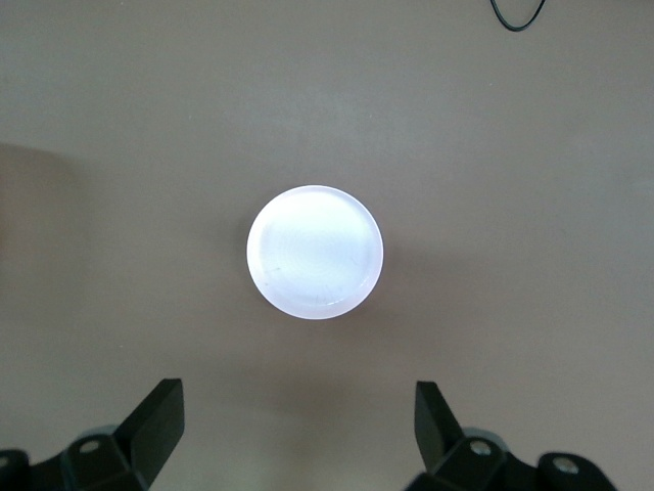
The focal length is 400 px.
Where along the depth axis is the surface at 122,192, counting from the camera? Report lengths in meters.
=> 0.548 m
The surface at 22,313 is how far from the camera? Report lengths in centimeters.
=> 58.1 cm
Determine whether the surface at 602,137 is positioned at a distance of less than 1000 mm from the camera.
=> yes
